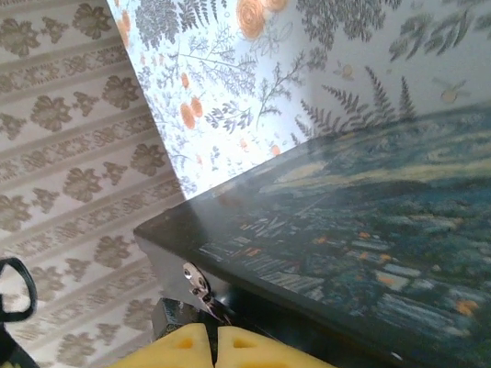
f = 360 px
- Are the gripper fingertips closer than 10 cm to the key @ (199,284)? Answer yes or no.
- Yes
